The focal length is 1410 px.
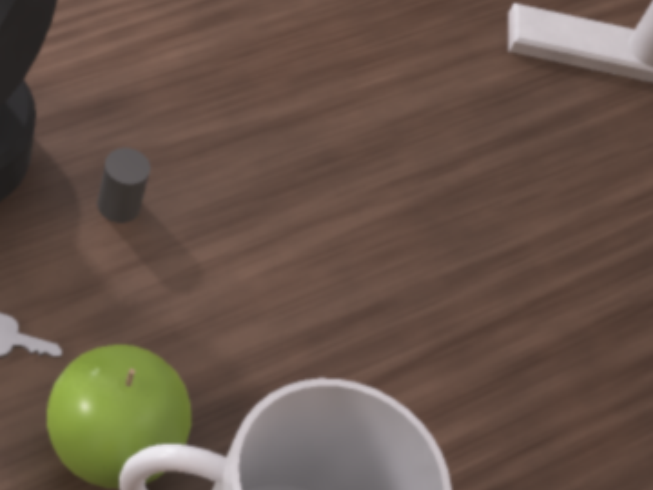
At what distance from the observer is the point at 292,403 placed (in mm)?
549

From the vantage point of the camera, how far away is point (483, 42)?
811mm

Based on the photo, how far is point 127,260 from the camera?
0.67 meters

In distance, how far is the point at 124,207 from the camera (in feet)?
2.19

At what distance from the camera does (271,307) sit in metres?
0.67

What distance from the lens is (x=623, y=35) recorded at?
0.82 meters

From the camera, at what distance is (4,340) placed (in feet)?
2.03
